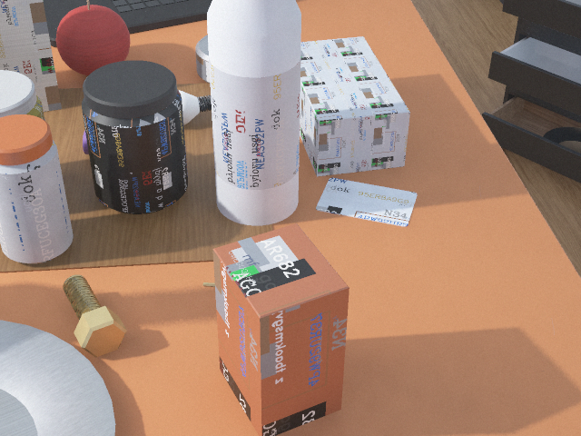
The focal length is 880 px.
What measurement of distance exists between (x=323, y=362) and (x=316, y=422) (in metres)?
0.057

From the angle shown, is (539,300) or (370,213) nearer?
(539,300)

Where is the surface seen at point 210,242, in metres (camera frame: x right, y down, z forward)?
(-0.070, 0.021, 0.776)

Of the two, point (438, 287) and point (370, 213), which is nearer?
point (438, 287)

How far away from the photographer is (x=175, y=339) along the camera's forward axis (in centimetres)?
68.5

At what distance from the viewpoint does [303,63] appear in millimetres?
907

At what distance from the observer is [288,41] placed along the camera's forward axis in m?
0.696

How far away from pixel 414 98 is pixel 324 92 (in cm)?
15.7

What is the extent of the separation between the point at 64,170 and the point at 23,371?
268mm

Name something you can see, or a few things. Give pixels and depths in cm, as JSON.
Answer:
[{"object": "jar", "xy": [31, 192], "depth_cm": 70.1}, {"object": "box", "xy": [349, 109], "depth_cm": 83.6}]

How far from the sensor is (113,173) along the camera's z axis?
2.540 feet

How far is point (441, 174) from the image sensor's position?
86.3 centimetres

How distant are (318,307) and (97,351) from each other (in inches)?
7.88

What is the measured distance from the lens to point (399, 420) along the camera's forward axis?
62.4 centimetres

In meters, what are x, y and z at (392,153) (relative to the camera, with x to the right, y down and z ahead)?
(0.099, -0.062, 0.860)

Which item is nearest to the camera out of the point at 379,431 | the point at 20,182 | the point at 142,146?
the point at 379,431

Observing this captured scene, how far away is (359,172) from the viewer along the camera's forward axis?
0.865 metres

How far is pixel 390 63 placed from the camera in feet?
3.421
